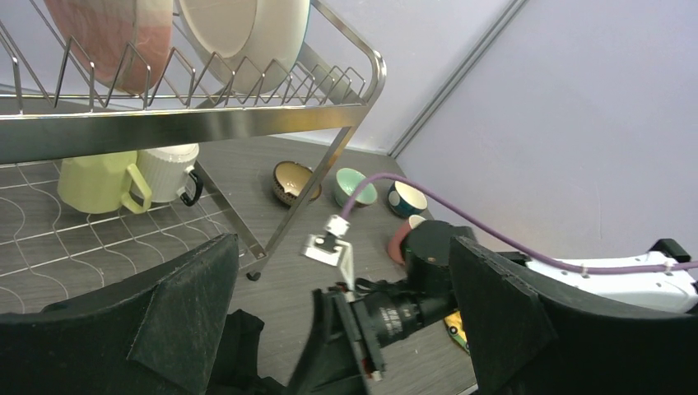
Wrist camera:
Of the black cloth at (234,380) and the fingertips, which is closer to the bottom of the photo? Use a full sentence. The black cloth at (234,380) is closer to the bottom edge than the fingertips.
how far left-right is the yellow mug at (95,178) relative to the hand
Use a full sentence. The lateral offset of the yellow mug at (95,178) from the gripper fingertips is 32 cm to the left.
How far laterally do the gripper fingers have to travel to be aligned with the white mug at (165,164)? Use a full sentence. Measured sideways from the fingers, the position of the white mug at (165,164) is 26 cm to the left.
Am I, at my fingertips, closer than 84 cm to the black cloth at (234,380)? yes
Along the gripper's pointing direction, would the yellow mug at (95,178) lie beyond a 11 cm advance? yes
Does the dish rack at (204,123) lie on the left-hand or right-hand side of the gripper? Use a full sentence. With respect to the fingers, the dish rack at (204,123) is located on the left.
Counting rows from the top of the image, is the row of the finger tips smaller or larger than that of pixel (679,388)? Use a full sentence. The row number is smaller for the finger tips.
